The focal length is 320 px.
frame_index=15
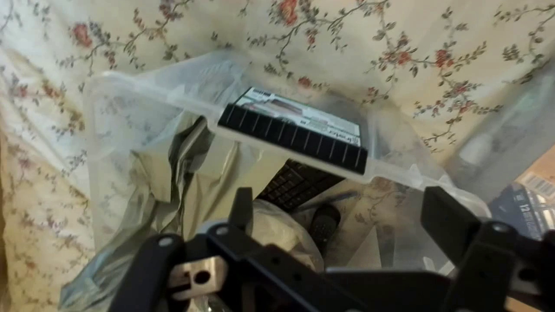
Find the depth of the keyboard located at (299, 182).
608 millimetres.
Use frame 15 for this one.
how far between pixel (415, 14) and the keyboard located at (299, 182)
About 333 millimetres.
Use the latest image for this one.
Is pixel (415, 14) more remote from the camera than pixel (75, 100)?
no
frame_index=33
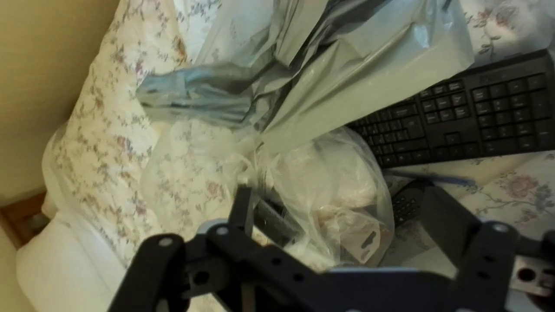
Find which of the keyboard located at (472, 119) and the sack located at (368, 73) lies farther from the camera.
The keyboard.
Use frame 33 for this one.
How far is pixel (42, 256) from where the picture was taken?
1133 millimetres from the camera.
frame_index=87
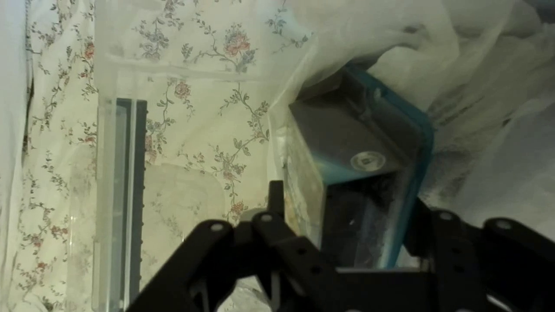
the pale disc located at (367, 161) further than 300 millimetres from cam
no
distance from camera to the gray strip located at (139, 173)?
182 millimetres.
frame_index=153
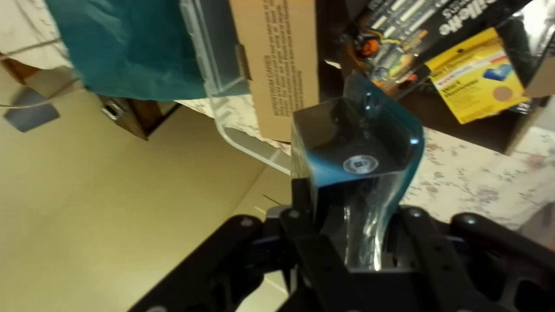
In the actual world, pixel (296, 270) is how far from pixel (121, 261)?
They're about 2066 millimetres apart.
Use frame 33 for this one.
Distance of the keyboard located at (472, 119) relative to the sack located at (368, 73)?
Best guess: 192 millimetres.
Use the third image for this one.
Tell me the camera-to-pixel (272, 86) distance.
Its depth is about 377 millimetres.
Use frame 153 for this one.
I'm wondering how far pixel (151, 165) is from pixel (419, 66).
About 2030 millimetres, straight-line.
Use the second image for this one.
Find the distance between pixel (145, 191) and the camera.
I'd say 889 millimetres.
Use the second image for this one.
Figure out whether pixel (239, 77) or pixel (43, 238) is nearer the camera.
Should be pixel (239, 77).
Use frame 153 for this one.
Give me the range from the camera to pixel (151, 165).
Maybe 2155 millimetres.
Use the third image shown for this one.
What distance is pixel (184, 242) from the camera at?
That's 108 millimetres.
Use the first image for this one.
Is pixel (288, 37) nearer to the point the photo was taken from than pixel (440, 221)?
no
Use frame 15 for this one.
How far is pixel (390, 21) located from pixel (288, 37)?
I'd say 140 millimetres.
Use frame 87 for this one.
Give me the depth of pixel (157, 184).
Estimated at 519 millimetres.
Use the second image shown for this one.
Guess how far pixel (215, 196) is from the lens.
That's 766 millimetres.
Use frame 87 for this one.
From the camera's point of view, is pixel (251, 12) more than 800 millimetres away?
no
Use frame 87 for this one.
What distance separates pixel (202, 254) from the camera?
Maybe 101 millimetres.
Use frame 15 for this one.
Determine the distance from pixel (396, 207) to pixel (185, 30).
That's roughly 480 millimetres.
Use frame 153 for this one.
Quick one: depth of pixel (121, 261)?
1859 millimetres from the camera.
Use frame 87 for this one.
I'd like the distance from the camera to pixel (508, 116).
Somewhere near 144 millimetres.
